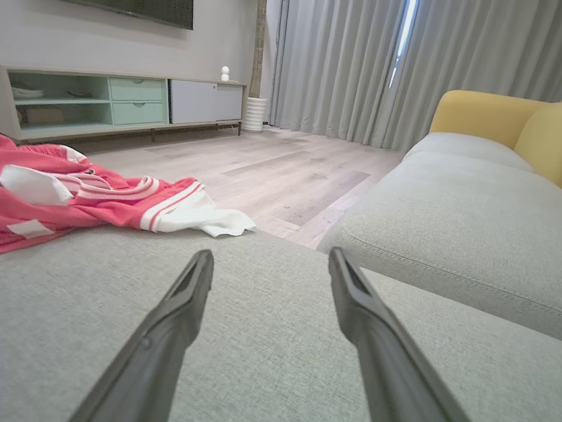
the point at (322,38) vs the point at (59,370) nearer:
The point at (59,370)
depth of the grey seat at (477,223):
51 centimetres
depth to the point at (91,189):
31 centimetres
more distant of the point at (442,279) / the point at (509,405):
The point at (442,279)
